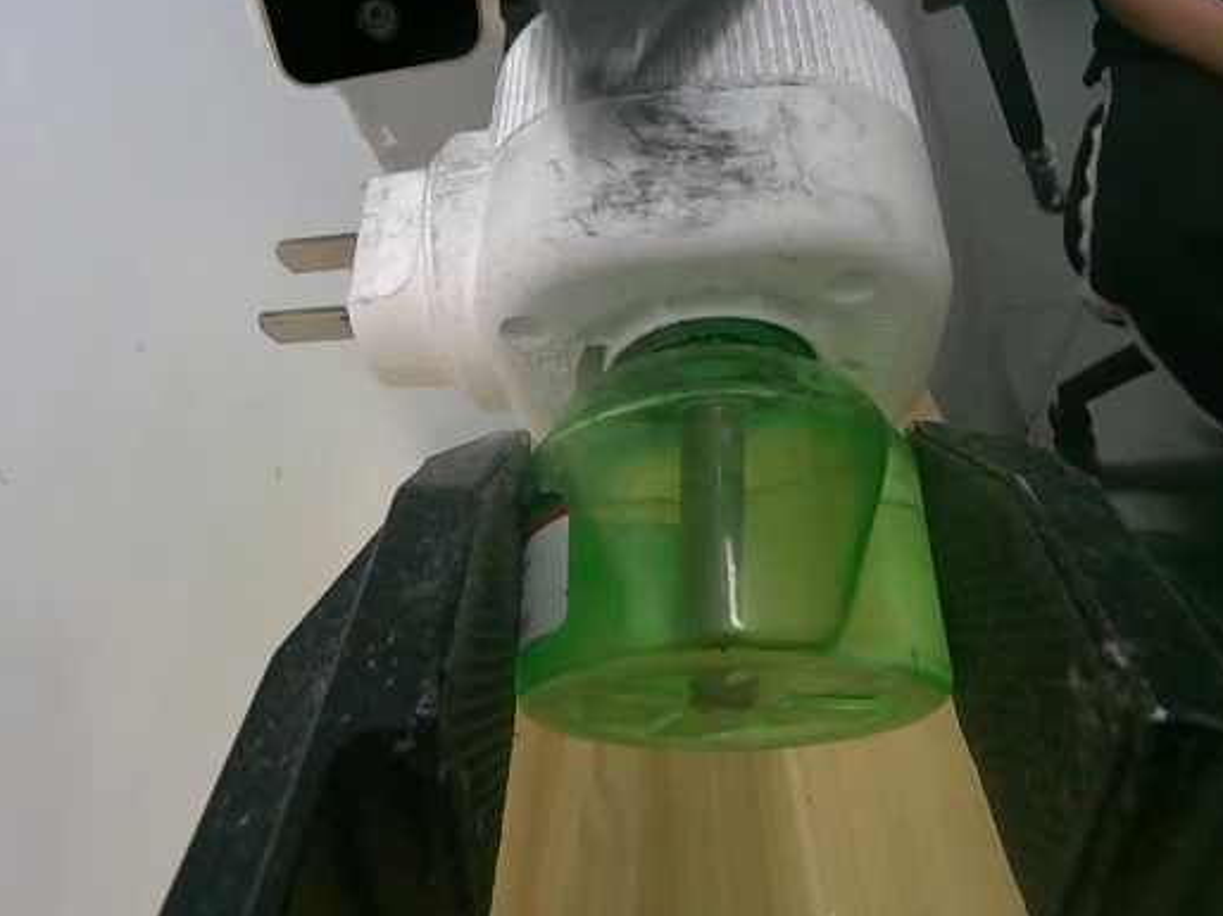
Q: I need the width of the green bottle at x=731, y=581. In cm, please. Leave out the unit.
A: 3
